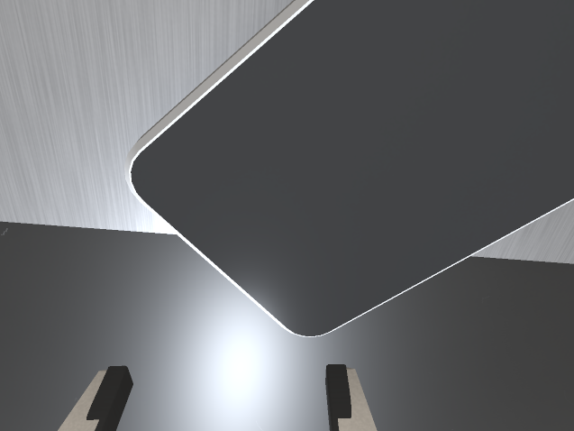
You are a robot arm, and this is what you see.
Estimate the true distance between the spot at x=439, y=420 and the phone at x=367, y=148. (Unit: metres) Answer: around 0.126 metres
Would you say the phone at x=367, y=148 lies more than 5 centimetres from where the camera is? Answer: yes
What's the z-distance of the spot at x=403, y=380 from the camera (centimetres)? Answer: around 14.3 centimetres
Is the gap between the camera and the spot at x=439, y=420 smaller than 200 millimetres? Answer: yes
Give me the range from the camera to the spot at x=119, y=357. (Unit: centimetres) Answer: around 13.5 centimetres
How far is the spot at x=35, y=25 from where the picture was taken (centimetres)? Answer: around 8.1 centimetres
